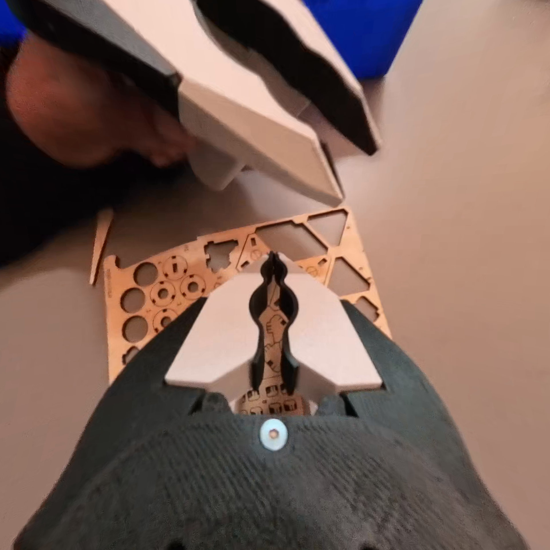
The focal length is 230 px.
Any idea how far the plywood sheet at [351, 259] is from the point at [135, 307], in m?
Somewhere around 0.153 m.
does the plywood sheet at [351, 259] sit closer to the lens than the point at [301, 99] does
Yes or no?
no
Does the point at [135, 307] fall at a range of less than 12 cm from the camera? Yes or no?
no
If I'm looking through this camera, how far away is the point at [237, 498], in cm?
About 4.1 cm from the camera.
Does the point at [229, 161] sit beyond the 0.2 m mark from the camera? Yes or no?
no
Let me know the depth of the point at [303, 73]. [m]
Close to 0.097 m.
